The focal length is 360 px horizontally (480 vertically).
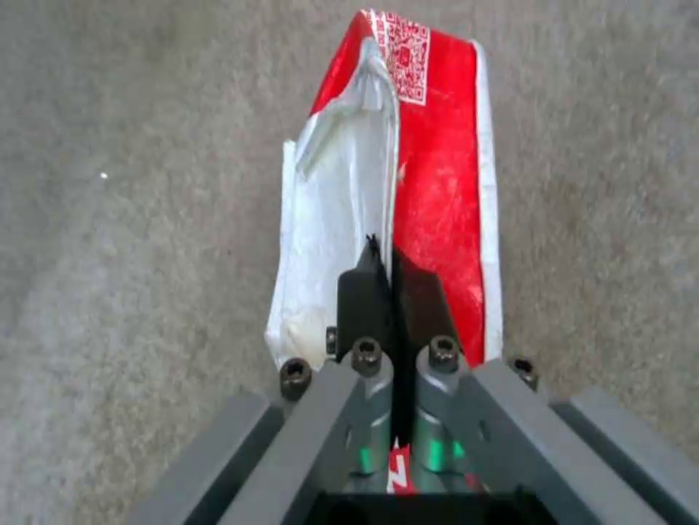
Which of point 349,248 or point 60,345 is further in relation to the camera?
point 60,345

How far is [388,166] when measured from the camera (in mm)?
136

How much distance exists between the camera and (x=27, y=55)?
231mm

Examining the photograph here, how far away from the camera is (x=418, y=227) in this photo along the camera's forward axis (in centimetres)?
14.7

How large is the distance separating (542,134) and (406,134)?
0.080m

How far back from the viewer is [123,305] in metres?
0.200

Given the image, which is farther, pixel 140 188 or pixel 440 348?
pixel 140 188

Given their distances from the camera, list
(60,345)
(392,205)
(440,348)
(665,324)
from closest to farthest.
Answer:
(440,348) → (392,205) → (665,324) → (60,345)

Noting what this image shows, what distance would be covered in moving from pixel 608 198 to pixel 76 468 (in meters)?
0.295

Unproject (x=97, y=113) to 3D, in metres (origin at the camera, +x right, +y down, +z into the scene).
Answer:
(-0.156, -0.070, 0.217)

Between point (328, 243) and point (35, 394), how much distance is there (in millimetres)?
187

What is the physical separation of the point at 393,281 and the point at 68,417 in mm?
196

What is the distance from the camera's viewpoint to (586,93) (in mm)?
177

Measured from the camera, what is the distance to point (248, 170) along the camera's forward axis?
0.651ft

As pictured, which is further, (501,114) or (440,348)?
(501,114)

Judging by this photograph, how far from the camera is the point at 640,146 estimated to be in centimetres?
17.1

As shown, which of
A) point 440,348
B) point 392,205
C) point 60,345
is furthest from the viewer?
point 60,345

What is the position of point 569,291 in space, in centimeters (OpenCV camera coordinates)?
(10.4, 1.0, 16.7)

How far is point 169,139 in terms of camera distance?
8.16 inches

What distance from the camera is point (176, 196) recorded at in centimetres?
20.3

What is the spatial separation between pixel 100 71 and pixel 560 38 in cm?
26.8

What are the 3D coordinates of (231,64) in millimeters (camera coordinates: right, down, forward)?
(-69, -88, 207)

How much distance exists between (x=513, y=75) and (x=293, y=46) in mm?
121
